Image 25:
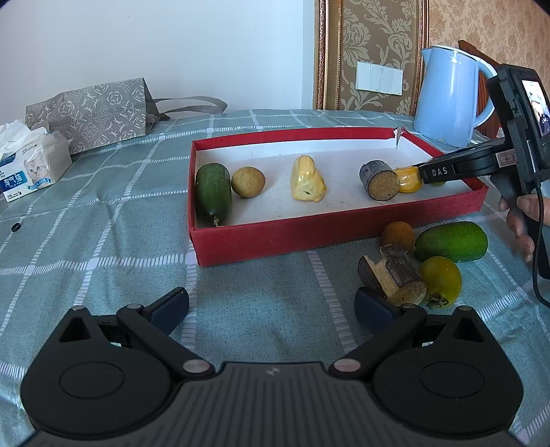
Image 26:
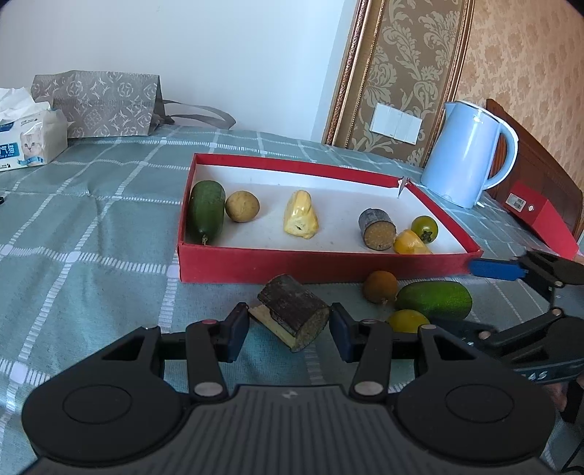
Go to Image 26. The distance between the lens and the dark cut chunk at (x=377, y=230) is 0.26 m.
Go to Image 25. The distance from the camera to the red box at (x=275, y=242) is 0.18 m.
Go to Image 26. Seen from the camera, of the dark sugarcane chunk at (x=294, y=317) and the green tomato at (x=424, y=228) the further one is the green tomato.
